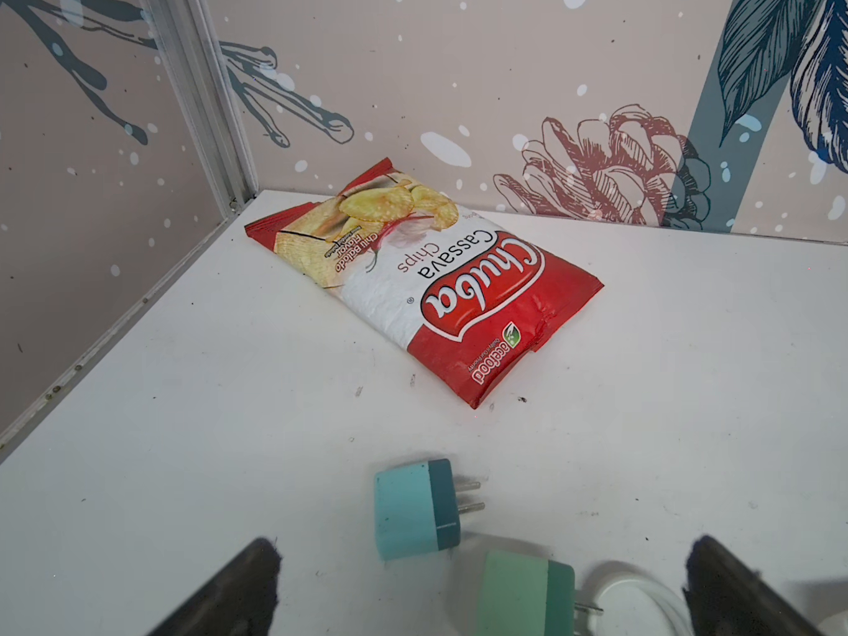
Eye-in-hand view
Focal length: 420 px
- to line up with the green plug at column 521, row 620, should the gripper go left or right? Answer in JSON.
- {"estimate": "right"}
- Which way — right or left — should the gripper move to back off from the blue plug at column 414, row 515? Answer in JSON.
- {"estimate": "right"}
- Relative to the photo, should the blue plug at column 414, row 515 be pushed down or up so it arrives at the green plug at column 521, row 620? Answer in JSON.
- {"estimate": "down"}
